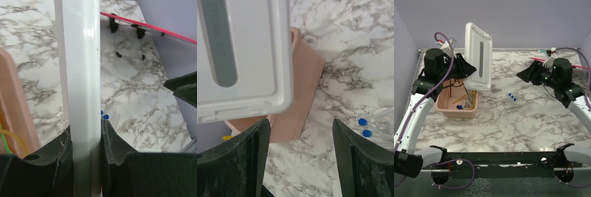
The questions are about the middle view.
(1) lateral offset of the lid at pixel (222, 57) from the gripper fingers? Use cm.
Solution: Should be 12.0 cm left.
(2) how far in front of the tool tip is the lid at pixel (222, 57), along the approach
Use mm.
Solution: Around 136 mm forward.
